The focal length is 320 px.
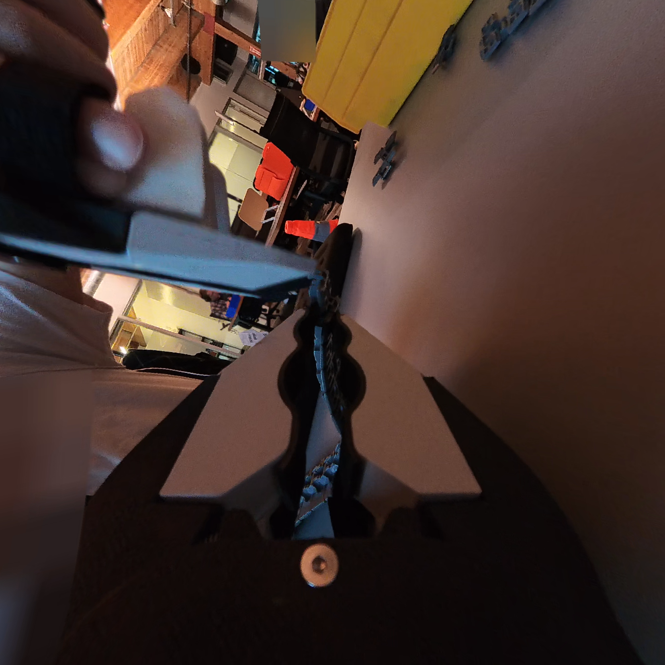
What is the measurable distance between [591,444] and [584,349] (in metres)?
0.026

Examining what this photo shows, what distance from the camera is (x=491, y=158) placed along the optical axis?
0.554 feet

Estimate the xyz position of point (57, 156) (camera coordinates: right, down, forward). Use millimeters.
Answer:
(-79, -50, 92)

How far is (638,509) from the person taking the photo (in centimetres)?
7.1

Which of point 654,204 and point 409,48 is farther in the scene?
point 409,48

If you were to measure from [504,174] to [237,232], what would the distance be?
334.0cm

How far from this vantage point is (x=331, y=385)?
0.487ft

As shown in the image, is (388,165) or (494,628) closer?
(494,628)

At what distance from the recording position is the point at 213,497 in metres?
0.062

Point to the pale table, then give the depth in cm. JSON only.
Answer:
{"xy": [545, 288], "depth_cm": 11.2}

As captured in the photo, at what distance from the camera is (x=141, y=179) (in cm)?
10.7

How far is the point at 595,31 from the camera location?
0.441 ft

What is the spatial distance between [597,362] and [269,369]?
9.1 cm

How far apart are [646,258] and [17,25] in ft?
0.632

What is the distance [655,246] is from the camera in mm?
87

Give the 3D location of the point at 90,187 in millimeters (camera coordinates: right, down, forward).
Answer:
(-75, -45, 100)

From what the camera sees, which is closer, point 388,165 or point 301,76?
point 388,165

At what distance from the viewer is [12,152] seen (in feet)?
0.292
